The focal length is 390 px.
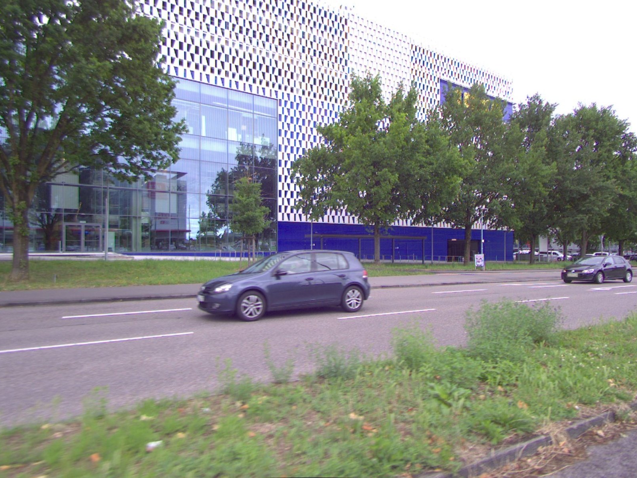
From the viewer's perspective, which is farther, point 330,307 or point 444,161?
point 444,161

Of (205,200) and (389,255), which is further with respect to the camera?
(205,200)

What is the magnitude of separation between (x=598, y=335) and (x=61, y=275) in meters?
19.4

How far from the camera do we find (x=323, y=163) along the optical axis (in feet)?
98.7

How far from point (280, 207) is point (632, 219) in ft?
141

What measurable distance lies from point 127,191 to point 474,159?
97.4ft

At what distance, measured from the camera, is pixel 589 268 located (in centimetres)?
2074

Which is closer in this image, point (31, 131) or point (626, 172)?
point (31, 131)

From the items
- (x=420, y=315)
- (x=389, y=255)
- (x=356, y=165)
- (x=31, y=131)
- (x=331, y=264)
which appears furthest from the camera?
(x=389, y=255)

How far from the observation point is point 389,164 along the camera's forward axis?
97.5 feet

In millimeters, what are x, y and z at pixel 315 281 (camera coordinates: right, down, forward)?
(-65, 933, 8958)

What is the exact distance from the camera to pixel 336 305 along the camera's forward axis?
10208mm

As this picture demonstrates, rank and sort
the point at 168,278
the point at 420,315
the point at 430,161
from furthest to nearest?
1. the point at 430,161
2. the point at 168,278
3. the point at 420,315

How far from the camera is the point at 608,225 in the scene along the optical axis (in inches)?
2094

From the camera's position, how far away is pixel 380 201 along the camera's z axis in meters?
29.5

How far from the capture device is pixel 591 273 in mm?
20250

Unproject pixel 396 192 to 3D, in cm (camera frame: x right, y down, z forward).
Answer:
(617, -353, 3125)

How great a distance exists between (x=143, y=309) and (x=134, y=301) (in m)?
2.05

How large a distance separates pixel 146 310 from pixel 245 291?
2.86m

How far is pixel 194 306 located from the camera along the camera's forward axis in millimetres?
10181

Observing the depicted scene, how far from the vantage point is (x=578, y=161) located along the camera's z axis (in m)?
40.3

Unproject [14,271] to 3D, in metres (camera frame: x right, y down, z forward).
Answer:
(-12.32, 1.27, 15.71)

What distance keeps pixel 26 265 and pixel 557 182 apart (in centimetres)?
5064
